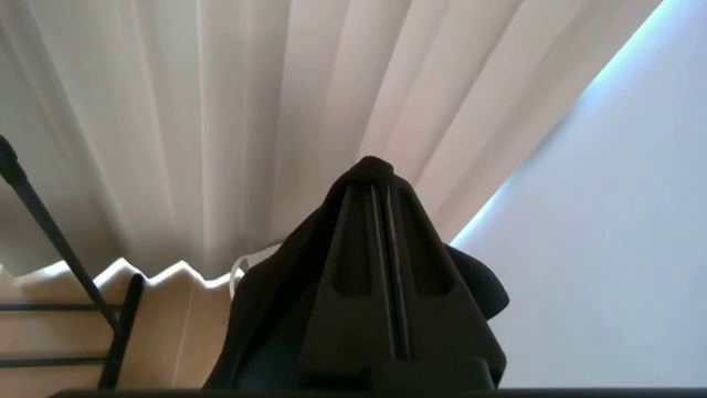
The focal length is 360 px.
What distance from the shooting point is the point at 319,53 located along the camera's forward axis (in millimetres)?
648

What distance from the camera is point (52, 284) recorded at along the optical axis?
118.4 centimetres

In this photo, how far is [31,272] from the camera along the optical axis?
45.44 inches

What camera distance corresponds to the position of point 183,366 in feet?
3.721

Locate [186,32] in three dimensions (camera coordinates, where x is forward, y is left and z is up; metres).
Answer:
(0.604, 0.286, 0.286)

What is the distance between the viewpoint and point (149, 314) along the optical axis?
3.953ft

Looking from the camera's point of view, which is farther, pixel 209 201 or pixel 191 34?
pixel 209 201

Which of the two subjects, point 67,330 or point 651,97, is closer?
point 651,97

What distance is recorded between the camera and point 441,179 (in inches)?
37.92

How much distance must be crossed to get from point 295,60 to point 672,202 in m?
0.683

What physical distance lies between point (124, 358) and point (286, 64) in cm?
105.0

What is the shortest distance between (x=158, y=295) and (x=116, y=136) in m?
0.689

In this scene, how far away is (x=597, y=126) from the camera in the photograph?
0.730 m

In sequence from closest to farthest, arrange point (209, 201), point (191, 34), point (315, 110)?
point (191, 34), point (315, 110), point (209, 201)

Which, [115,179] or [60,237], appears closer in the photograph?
[60,237]

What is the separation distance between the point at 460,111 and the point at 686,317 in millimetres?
521

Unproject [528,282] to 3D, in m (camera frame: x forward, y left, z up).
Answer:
(0.858, -0.417, -0.196)

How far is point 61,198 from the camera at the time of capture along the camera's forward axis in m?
0.927

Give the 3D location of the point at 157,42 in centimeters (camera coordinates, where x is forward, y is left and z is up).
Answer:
(64.9, 36.1, 29.0)

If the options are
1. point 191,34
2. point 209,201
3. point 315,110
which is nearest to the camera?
point 191,34

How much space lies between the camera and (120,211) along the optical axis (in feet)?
3.077

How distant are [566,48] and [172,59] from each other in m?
0.745

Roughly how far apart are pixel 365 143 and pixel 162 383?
942mm
